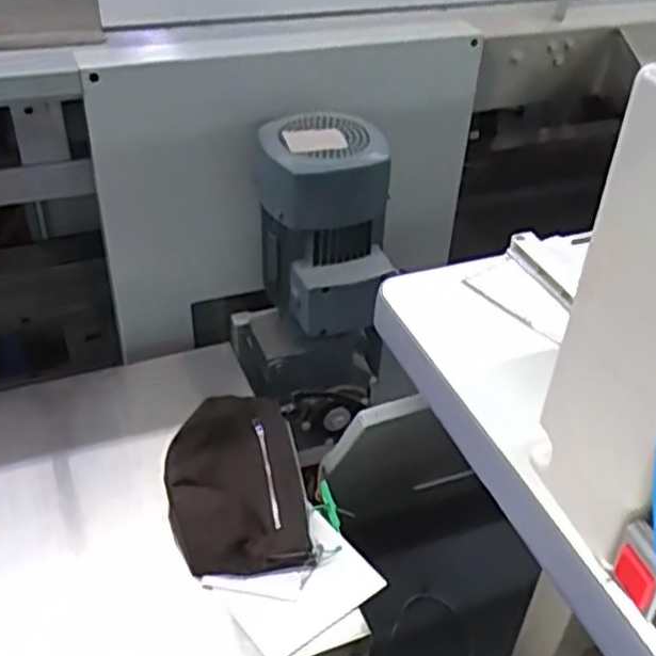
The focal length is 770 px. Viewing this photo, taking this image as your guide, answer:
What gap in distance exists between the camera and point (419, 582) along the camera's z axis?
131.1 centimetres

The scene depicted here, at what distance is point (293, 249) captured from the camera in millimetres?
947

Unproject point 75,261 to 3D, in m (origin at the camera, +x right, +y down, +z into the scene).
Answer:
(-0.504, -0.132, 1.550)

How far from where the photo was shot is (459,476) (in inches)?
48.81

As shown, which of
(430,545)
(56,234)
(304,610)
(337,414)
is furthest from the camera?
(56,234)

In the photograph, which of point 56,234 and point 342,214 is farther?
point 56,234

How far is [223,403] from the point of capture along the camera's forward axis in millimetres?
880

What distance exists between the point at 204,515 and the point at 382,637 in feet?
1.768

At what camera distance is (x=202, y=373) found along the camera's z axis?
0.984 m

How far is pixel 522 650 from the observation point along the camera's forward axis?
1027 millimetres

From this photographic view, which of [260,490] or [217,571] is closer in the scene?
[217,571]

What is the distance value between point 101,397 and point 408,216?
0.529 m

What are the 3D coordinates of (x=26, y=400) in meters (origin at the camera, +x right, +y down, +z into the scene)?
(-0.367, 0.088, 0.944)

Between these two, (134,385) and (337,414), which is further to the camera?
(337,414)

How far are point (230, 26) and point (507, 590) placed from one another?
0.987 m

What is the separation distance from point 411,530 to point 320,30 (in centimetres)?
82.5

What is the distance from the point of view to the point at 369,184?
0.894 meters

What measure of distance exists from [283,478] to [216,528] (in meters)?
0.106

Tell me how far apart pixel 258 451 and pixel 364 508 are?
0.433 metres

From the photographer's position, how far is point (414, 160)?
1.120 metres

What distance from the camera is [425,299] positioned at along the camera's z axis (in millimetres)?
771

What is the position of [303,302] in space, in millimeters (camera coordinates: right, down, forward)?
(-29, -30, 916)

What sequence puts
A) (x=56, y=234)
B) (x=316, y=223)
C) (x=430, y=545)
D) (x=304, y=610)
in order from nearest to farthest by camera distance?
1. (x=304, y=610)
2. (x=316, y=223)
3. (x=430, y=545)
4. (x=56, y=234)
